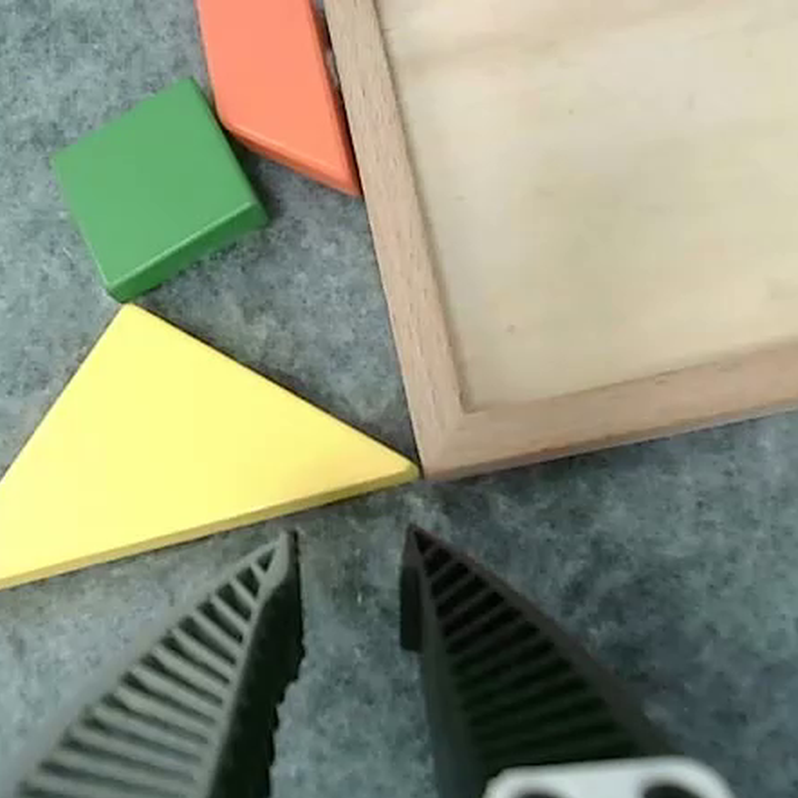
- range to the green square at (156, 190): 16.2 cm
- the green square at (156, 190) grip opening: 3.4 cm
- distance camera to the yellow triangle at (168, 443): 15.0 cm
